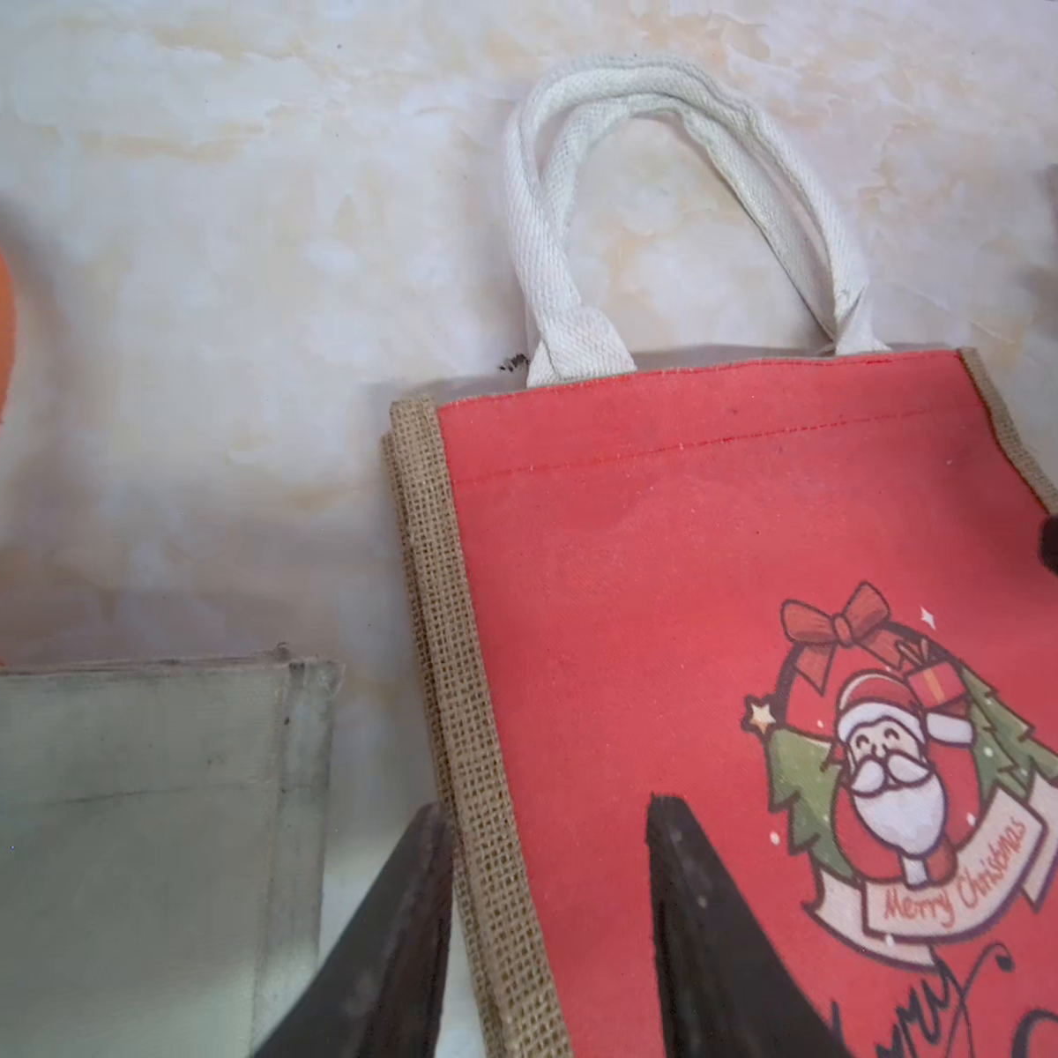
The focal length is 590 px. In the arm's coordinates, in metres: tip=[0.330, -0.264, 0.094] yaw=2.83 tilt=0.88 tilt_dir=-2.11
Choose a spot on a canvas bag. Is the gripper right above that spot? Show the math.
Canvas bag: at (721, 563)
Spot straight below the gripper: (491, 816)
Offset right in the image ≈ 0.072 m
Offset up in the image ≈ 0.064 m
Image right, in the arm's axes = (cos(yaw), sin(yaw)) = (cos(2.83), sin(2.83)) = (-0.952, 0.307)
Image up, in the arm's axes = (-sin(yaw), cos(yaw)) = (-0.307, -0.952)
Move = offset right × image right + offset up × image up = 0.072 × (-0.952, 0.307) + 0.064 × (-0.307, -0.952) = (-0.088, -0.039) m
Goal = tip + move = (0.330, -0.264) + (-0.088, -0.039) = (0.242, -0.303) m
Distance to move = √((-0.088)² + (-0.039)²) = 0.096 m
Lined up (within 0.02 m)? 0.096 ≥ 0.02, so no
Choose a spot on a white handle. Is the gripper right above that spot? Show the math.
White handle: at (615, 90)
Spot straight below the gripper: (491, 816)
Offset right in the image ≈ 0.051 m
Offset up in the image ≈ 0.265 m
Image right, in the arm's axes = (cos(yaw), sin(yaw)) = (cos(2.83), sin(2.83)) = (-0.952, 0.307)
Image up, in the arm's axes = (-sin(yaw), cos(yaw)) = (-0.307, -0.952)
Move = offset right × image right + offset up × image up = 0.051 × (-0.952, 0.307) + 0.265 × (-0.307, -0.952) = (-0.130, -0.237) m
Goal = tip + move = (0.330, -0.264) + (-0.130, -0.237) = (0.200, -0.501) m
Distance to move = √((-0.130)² + (-0.237)²) = 0.270 m
Lined up (within 0.02 m)? 0.270 ≥ 0.02, so no
